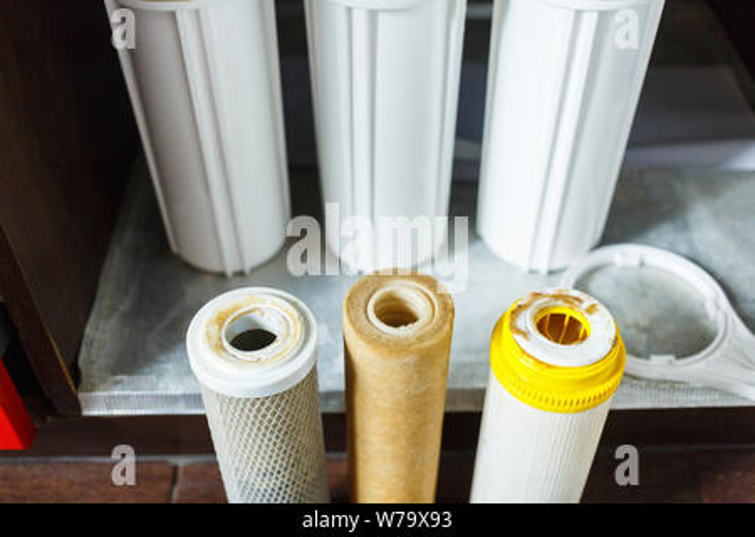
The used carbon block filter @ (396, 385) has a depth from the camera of 70.3 cm.
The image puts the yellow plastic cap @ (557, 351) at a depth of 68.4 cm.
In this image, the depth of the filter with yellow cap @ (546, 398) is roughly 68.9 cm.
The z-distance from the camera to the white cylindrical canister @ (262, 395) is 69.5 cm.
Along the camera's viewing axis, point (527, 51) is 76.8 cm out.
